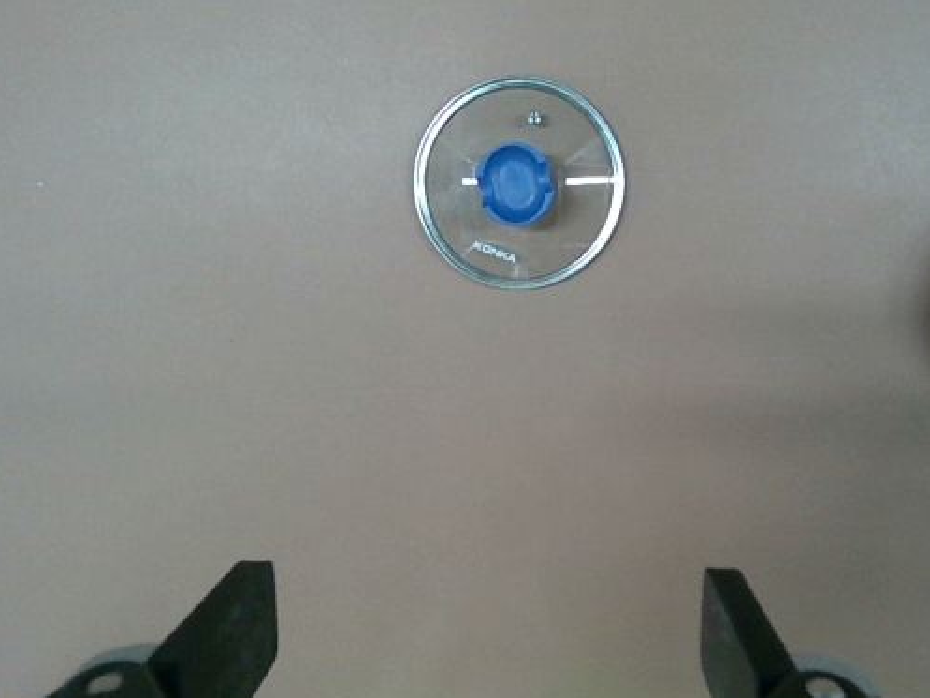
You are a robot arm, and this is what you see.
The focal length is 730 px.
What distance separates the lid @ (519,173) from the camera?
54.5cm
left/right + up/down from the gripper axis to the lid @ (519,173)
left: 0.3cm and up: 15.0cm
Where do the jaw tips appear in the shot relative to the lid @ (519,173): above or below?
below
